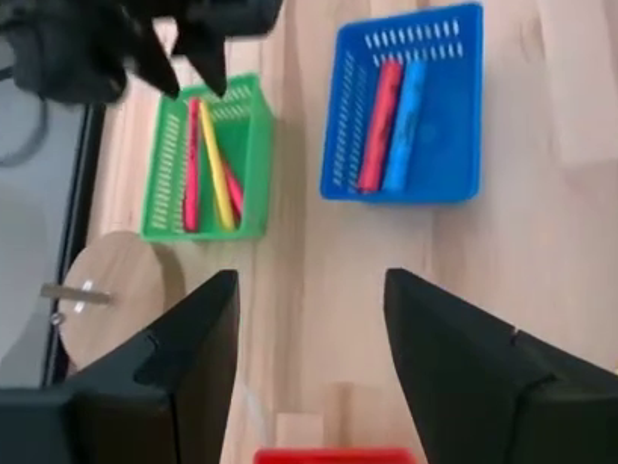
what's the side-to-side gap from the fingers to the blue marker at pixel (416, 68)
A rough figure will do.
right by 11 cm
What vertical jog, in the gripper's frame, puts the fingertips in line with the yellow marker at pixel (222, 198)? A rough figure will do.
down by 9 cm
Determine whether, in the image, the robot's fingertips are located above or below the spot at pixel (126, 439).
above
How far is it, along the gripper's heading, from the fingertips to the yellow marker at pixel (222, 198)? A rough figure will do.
35 cm
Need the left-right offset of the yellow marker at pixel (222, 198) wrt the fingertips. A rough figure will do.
left by 6 cm
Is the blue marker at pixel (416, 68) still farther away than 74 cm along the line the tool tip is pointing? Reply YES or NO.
NO
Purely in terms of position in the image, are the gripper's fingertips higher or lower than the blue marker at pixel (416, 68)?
lower
